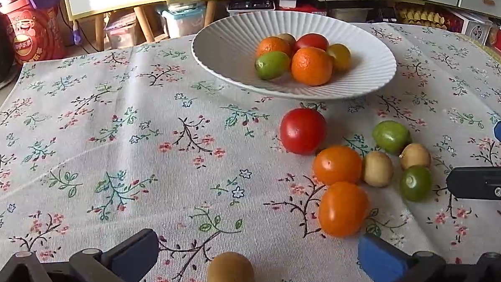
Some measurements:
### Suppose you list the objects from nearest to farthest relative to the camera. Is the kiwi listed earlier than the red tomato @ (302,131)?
yes

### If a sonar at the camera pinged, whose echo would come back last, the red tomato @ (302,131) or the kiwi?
the red tomato

